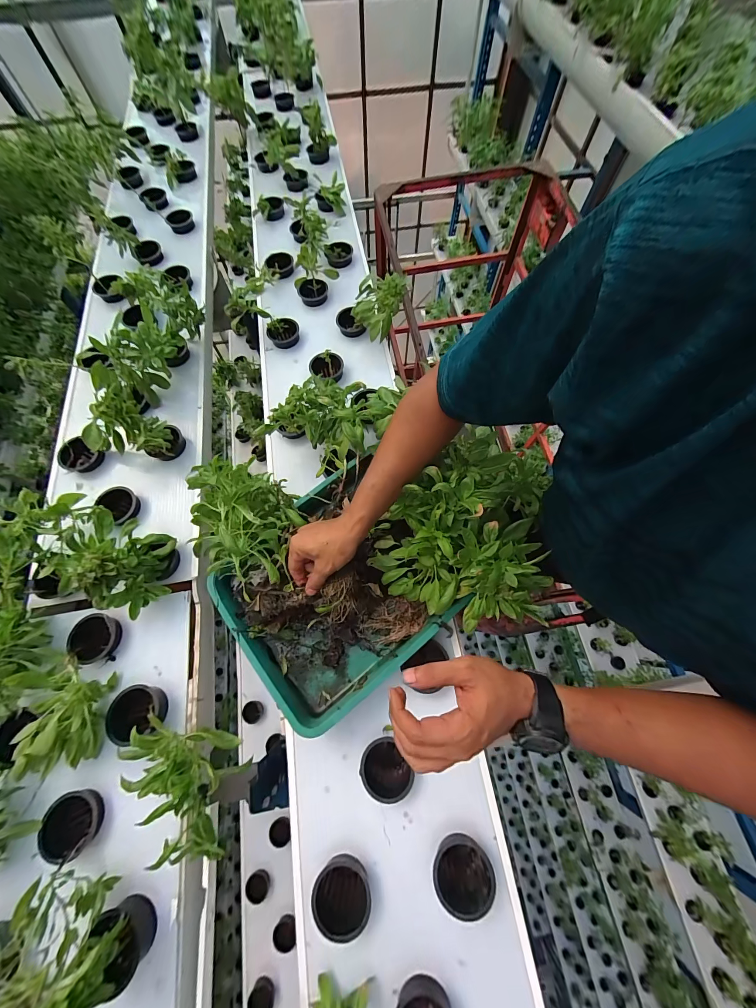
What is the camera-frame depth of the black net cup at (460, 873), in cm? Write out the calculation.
Edges: (465, 835), (465, 922)
True span parallel to the image plane ≈ 12.1 cm
Apparent span = 922 − 835 = 87 px
Focal length ≈ 320 px
Distance = focal length × true span ÷ apparent span = 320 × 12.1 ÷ 87 = 44.5 cm
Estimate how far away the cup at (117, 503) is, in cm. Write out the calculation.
Edges: (106, 490), (136, 518)
True span parallel to the image plane ≈ 8.0 cm
Apparent span = √((136 − 106)² + (518 − 490)²) = 41 px
Distance = focal length × true span ÷ apparent span = 320 × 8.0 ÷ 41 = 62.4 cm
